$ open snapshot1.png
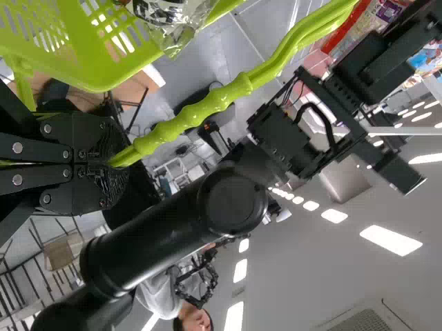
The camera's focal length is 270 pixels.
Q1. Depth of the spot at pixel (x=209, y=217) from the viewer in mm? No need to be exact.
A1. 264 mm

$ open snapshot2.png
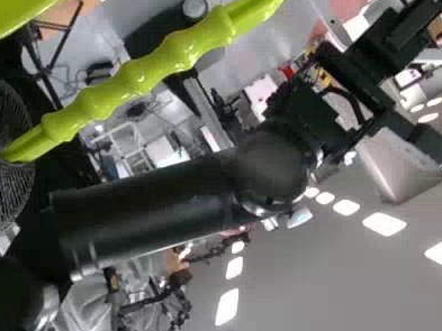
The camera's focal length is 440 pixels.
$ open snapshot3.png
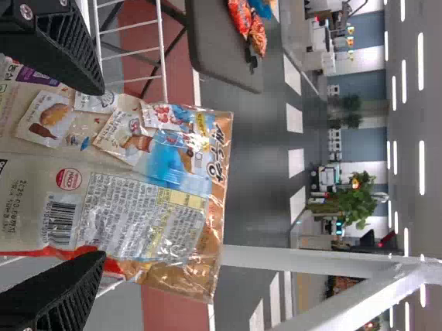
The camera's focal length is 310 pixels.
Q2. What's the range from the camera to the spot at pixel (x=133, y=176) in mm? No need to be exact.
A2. 207 mm

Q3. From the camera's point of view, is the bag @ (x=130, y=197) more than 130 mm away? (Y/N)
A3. Y

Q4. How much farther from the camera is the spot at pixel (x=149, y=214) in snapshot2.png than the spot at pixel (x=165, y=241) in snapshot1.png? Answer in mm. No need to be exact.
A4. 96 mm

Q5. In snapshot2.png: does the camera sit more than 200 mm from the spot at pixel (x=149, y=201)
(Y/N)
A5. Y

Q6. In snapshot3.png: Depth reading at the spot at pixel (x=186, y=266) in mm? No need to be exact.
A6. 231 mm

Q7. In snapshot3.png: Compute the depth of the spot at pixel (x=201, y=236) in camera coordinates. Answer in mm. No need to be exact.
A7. 228 mm

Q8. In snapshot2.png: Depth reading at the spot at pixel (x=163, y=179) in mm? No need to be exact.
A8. 384 mm

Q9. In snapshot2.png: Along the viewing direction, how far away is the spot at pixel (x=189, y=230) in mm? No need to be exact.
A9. 382 mm

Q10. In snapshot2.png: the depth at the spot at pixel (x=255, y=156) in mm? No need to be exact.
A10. 394 mm

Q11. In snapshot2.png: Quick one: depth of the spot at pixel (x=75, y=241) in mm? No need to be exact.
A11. 352 mm

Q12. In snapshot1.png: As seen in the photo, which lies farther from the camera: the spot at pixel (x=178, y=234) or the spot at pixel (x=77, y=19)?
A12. the spot at pixel (x=77, y=19)

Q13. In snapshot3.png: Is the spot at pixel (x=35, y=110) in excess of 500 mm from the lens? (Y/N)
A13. N

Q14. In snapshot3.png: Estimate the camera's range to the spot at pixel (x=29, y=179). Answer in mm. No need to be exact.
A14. 188 mm

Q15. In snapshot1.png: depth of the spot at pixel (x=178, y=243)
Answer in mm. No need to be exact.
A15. 273 mm

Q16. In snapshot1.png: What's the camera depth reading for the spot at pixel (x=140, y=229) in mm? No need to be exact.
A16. 278 mm

